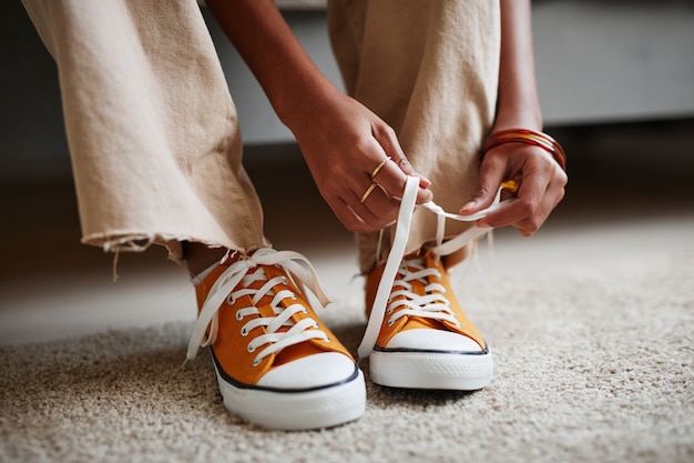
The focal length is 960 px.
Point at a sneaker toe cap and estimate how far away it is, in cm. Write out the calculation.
Position in the image: (310, 372)
Opposite edges: (257, 382), (354, 364)
Apparent span = sqrt((354 - 257)^2 + (382 - 364)^2) = 99 px
Actual span: about 7.2 cm
Depth = focal length * actual span / apparent span = 960 * 7.2 / 99 = 69.8 cm
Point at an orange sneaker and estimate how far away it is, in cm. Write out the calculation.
Position in the image: (274, 344)
Opposite edges: (221, 264), (329, 424)
Apparent span = sqrt((329 - 221)^2 + (424 - 264)^2) = 193 px
Actual span: about 14.7 cm
Depth = focal length * actual span / apparent span = 960 * 14.7 / 193 = 73.1 cm
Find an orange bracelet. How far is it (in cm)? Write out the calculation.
Position in the image: (529, 140)
Opposite edges: (489, 136), (563, 150)
Apparent span = sqrt((563 - 489)^2 + (150 - 136)^2) = 75 px
Actual span: about 6.6 cm
Depth = focal length * actual span / apparent span = 960 * 6.6 / 75 = 84.5 cm
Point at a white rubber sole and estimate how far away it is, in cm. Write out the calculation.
Position in the image: (297, 405)
Opposite edges: (224, 404), (365, 405)
Apparent span = sqrt((365 - 224)^2 + (405 - 404)^2) = 141 px
Actual span: about 10.1 cm
Depth = focal length * actual span / apparent span = 960 * 10.1 / 141 = 68.8 cm
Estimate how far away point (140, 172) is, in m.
0.695
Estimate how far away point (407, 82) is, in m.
0.878
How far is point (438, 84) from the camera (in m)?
0.837
